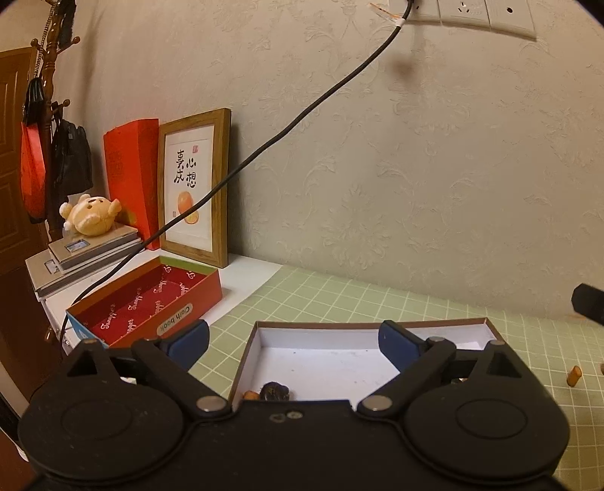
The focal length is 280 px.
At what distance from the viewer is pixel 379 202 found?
0.471m

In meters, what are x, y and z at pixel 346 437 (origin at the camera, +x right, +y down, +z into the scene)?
(0.011, 0.039, 0.051)

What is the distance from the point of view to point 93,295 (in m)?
0.392

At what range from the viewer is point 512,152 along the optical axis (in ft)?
1.059

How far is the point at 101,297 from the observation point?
16.15 inches

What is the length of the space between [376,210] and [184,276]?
1.240ft

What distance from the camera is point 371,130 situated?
1.405ft

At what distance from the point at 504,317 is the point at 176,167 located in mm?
756

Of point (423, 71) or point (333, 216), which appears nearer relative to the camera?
point (423, 71)

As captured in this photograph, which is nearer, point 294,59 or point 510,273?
point 510,273

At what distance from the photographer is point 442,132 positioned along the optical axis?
371 millimetres

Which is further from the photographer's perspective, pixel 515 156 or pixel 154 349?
pixel 515 156

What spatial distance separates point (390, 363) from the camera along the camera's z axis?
0.325 m

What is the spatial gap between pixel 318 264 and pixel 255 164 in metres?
0.247

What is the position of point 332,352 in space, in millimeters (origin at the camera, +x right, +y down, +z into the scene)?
(46, 127, 352)

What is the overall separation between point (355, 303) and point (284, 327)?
0.147 metres

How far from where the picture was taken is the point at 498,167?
34.4 centimetres

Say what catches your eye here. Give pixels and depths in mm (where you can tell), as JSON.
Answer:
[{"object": "orange fruit", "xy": [250, 395]}, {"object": "black cable", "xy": [264, 146]}, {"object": "red bag", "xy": [130, 177], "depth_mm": 648}, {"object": "plush toy", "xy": [90, 215], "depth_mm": 605}, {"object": "dark fruit", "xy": [275, 391], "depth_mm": 258}, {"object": "red open box", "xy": [150, 306]}]
